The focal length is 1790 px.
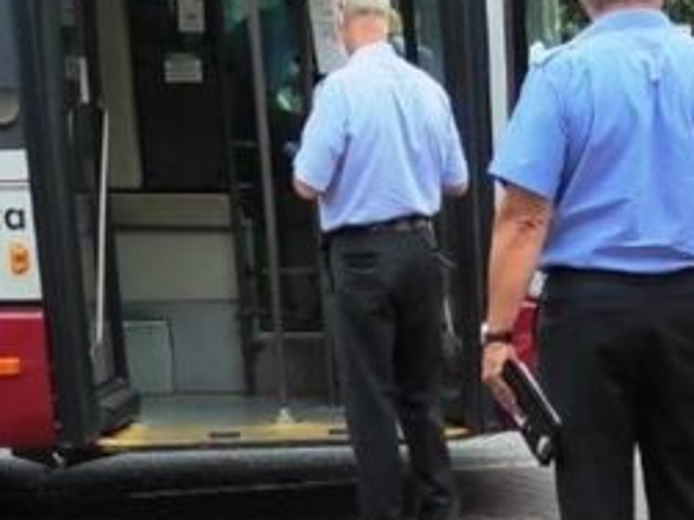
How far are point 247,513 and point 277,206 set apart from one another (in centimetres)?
122

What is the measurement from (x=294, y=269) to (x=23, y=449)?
4.62 ft

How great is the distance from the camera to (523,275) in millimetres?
4181

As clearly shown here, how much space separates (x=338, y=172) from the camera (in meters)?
5.88

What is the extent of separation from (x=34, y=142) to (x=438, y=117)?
4.64ft

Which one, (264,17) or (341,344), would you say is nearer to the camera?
(341,344)

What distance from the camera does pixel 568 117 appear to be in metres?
4.14

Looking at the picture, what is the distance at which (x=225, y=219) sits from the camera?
7218mm

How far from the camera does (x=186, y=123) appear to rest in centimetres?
724

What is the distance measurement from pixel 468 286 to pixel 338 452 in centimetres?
185

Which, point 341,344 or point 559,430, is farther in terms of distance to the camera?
point 341,344

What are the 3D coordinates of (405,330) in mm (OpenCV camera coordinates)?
(192, 236, 6026)

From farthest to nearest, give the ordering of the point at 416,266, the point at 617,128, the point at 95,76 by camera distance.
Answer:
the point at 95,76 > the point at 416,266 > the point at 617,128

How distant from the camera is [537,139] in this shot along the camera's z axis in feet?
13.6

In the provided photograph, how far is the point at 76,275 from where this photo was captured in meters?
6.33

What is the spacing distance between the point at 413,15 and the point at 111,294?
5.14 feet

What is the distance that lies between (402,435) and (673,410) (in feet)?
6.62

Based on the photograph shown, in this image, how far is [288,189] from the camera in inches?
283

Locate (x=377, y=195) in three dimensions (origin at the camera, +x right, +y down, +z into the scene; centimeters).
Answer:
(10, -21, 586)

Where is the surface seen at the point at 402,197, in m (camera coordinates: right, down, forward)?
(0.18, -0.20, 5.87)

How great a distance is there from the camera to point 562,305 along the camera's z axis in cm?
422

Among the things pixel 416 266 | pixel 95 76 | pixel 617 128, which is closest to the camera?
pixel 617 128

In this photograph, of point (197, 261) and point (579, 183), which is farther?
point (197, 261)
